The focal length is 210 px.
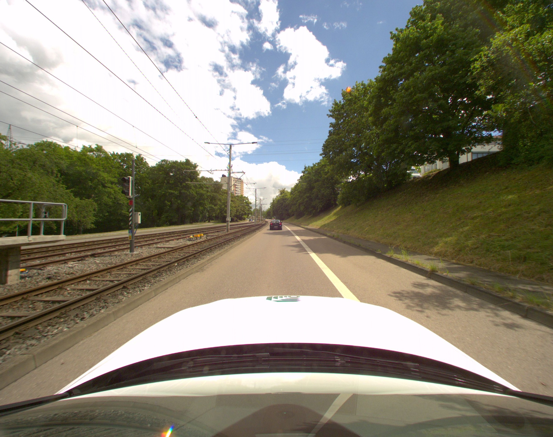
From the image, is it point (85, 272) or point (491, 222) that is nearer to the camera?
point (85, 272)

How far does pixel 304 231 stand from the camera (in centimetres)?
2496

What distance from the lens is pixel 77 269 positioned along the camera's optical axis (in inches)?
258

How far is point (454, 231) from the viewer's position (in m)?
7.60

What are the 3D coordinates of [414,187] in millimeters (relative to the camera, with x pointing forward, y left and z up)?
(18612, -12067, 2618)

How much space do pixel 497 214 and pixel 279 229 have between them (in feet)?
75.6

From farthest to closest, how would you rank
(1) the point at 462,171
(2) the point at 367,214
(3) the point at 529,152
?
(2) the point at 367,214 → (1) the point at 462,171 → (3) the point at 529,152

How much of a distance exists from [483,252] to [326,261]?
4.34 metres

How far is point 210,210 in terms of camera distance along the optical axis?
75313 mm

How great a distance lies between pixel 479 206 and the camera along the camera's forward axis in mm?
8499

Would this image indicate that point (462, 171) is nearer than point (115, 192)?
Yes

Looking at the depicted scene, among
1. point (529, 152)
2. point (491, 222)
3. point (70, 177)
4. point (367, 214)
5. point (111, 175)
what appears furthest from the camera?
point (111, 175)

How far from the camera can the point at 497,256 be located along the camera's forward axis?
5.32 meters

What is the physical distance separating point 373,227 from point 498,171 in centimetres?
698

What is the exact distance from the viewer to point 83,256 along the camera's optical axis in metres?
8.21

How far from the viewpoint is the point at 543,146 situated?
351 inches

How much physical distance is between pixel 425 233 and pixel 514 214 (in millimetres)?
2674

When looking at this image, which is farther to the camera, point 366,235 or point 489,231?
point 366,235

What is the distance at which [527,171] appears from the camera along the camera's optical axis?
30.6 ft

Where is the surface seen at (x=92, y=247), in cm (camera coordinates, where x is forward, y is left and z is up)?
(1182, 1070, -169)

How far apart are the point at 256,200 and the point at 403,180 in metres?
45.0

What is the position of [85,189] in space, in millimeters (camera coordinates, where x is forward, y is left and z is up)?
(40080, 37807, 5235)

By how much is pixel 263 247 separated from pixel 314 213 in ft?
153
